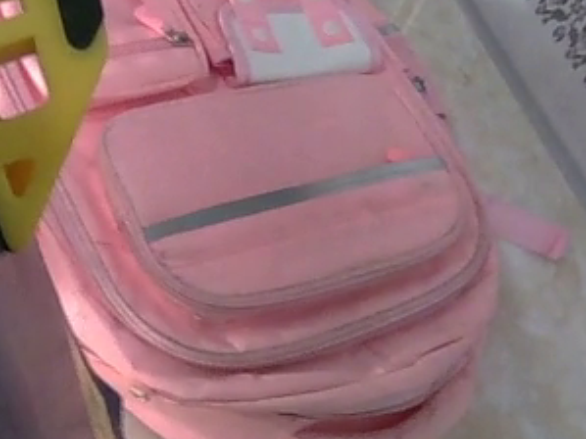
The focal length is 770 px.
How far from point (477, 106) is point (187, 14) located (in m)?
0.329

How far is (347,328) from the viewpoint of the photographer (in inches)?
17.01

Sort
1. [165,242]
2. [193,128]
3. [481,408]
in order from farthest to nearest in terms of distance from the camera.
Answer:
[481,408]
[193,128]
[165,242]

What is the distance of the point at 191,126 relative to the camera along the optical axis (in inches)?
18.44

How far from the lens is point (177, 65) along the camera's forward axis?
49.8 cm

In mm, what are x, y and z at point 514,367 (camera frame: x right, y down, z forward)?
(162, 110, 580)

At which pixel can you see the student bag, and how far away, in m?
(285, 240), 0.435 m

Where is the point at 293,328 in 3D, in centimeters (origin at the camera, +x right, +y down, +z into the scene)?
(0.0, 6.0, 42.6)

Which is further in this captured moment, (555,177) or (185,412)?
(555,177)

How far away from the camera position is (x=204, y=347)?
1.339 ft

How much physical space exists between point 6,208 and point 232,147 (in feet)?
1.155

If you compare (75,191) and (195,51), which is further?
(195,51)

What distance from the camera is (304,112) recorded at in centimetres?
49.9

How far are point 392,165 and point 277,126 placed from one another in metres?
0.073

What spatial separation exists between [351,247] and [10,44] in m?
0.350

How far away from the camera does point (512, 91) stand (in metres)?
0.797

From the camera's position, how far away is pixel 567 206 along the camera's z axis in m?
0.714

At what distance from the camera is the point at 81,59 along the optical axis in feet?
0.366
